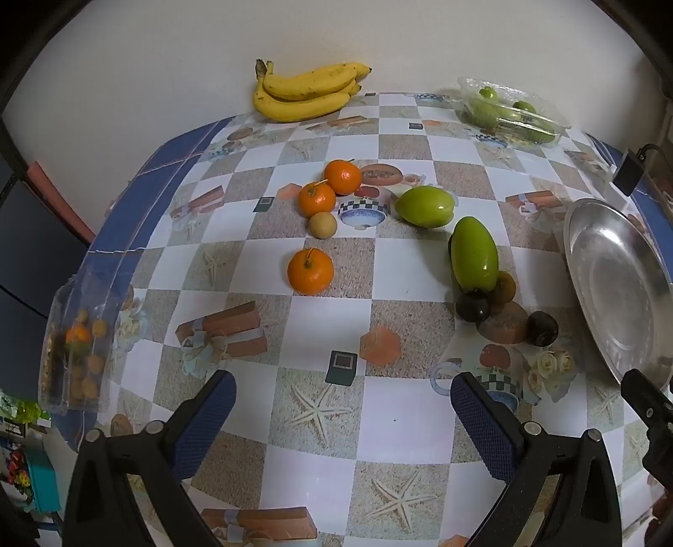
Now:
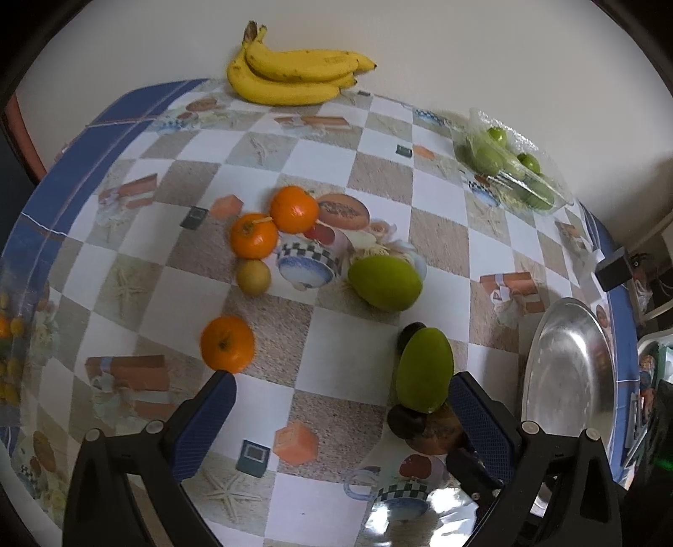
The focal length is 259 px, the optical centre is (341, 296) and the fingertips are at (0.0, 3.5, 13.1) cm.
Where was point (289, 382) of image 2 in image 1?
[366, 295]
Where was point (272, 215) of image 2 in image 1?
[327, 178]
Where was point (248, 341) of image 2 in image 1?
[328, 262]
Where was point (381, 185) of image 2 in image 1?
[404, 151]
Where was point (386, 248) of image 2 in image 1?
[421, 187]
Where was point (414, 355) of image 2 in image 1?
[460, 238]
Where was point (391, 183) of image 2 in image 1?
[412, 148]
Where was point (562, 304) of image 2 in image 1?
[582, 204]
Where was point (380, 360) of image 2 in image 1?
[439, 268]
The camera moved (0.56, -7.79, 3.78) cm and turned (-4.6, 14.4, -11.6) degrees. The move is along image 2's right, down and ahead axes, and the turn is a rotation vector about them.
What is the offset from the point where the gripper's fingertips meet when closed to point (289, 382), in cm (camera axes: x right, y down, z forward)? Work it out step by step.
Same point in image 1: (366, 295)
Lens distortion: small
With the camera's turn undone = (366, 295) rotated by (4.6, -14.4, 11.6) degrees = (303, 273)
Shift in y = 273 - 382 = -109 px
Pixels from centre = 273 - 296 = -23 px
Depth = (focal length * move down - pixels from centre * move ahead) / shift = (259 * (-7.79) - (-23) * 3.78) / (-109) = (-2017.61 - (-86.94)) / (-109) = -1930.67 / (-109) = 17.7 cm
Right of the camera ~ -3.7 cm
Down from the camera ~ 6.3 cm
Offset = (right, down, depth) - fingertips = (-3.7, 6.3, 17.7) - (0.0, 3.5, 13.1) = (-3.7, 2.8, 4.6) cm
Between the fingers? no
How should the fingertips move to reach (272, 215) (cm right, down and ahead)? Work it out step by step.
Same point in image 1: (327, 178)
Lens distortion: too large to triangulate
Depth by eye ~ 18.5 cm
Right of the camera ~ -5.2 cm
Down from the camera ~ -6.1 cm
Offset = (right, down, depth) - fingertips = (-5.2, -6.1, 18.5) - (0.0, 3.5, 13.1) = (-5.2, -9.6, 5.4) cm
Between the fingers? no
